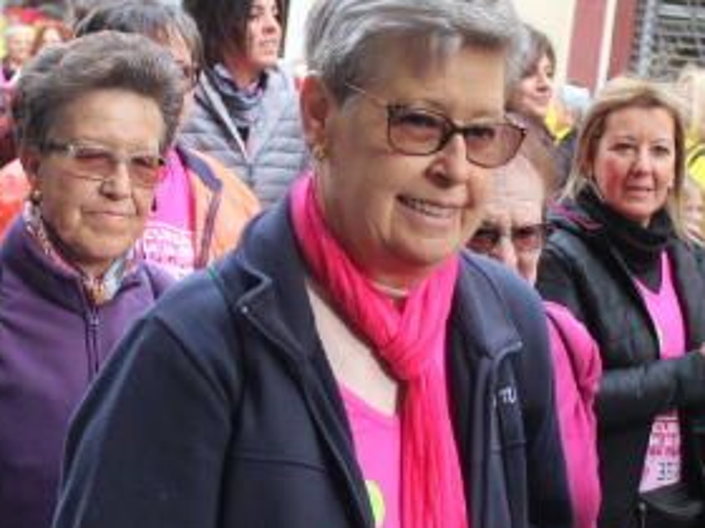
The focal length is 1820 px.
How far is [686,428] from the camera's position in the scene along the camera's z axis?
14.2 ft

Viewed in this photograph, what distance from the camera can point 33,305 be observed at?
2.95 meters

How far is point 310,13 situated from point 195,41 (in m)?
2.31

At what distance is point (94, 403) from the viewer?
2069 millimetres

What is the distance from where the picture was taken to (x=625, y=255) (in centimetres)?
416

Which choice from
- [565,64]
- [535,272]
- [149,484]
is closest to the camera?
[149,484]

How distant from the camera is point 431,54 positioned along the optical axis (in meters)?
2.07

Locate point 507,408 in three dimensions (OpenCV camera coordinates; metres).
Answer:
(0.19, 0.18, 2.23)

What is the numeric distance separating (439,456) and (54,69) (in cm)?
130

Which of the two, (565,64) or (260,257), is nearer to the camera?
(260,257)

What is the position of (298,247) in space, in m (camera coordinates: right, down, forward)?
(-0.06, -0.02, 2.10)

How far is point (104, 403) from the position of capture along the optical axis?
203cm

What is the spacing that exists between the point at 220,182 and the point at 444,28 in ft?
6.97

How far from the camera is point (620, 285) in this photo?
4135 millimetres

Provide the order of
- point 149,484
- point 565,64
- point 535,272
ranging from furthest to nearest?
1. point 565,64
2. point 535,272
3. point 149,484

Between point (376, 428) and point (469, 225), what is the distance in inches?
10.2

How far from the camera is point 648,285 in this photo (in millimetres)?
4200

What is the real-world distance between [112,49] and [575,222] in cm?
139

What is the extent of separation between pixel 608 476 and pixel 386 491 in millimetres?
2008

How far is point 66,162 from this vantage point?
9.92ft

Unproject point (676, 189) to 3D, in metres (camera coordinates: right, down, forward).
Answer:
(0.76, -0.17, 4.29)

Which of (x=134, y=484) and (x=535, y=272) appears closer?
(x=134, y=484)
